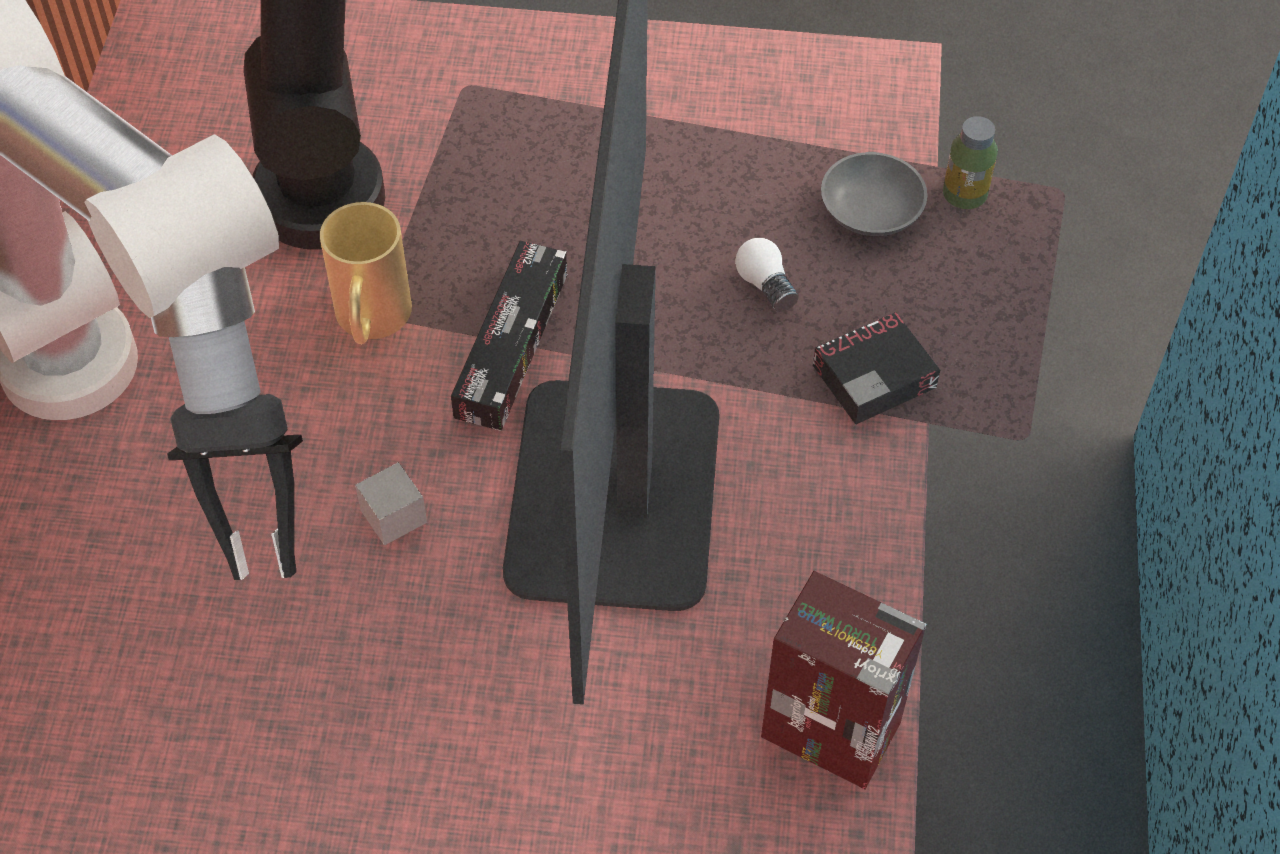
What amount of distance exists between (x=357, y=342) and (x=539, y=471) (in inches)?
7.91

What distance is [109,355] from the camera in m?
1.725

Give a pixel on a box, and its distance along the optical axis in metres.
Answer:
(840,678), 1.417 metres

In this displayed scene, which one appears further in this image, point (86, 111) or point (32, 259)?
point (32, 259)

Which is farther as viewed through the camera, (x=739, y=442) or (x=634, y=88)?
(x=739, y=442)

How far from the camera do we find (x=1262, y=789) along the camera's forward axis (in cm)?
177.8

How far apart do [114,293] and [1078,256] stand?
1482 millimetres

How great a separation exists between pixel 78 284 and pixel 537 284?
0.398 meters

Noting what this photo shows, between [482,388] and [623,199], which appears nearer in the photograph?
[623,199]

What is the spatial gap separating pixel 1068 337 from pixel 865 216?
2.789 ft

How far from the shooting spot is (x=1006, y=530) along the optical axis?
245.6cm

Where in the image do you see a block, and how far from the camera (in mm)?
(391, 503), 1633 mm

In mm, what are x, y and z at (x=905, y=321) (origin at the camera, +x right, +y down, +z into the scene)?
(242, -96, 1794)

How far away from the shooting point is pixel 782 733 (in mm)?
1535

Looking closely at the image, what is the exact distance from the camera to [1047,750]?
228.8cm

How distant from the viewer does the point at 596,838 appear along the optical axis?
1.512 m

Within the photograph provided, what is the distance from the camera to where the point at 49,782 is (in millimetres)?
1536

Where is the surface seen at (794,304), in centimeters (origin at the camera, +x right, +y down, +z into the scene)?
(14.0, -11.1, 178.7)

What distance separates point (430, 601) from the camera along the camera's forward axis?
1.628m
